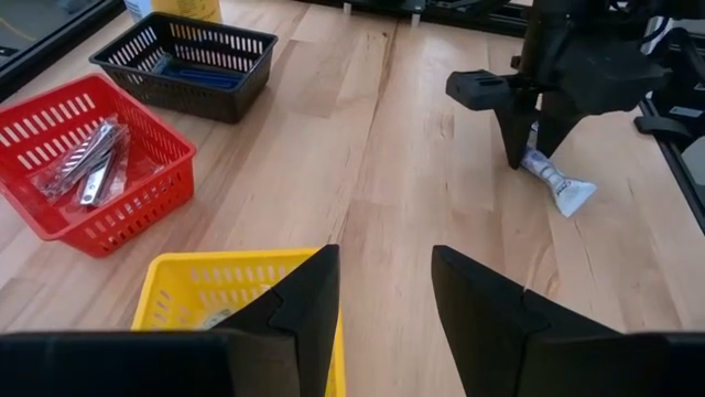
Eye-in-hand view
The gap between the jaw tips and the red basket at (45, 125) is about 14 in.
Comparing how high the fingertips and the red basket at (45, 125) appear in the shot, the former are lower.
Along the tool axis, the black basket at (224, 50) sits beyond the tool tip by 14 in.
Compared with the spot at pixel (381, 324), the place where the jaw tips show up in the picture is higher.
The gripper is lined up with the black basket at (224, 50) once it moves 7 in to the left and 3 in up.
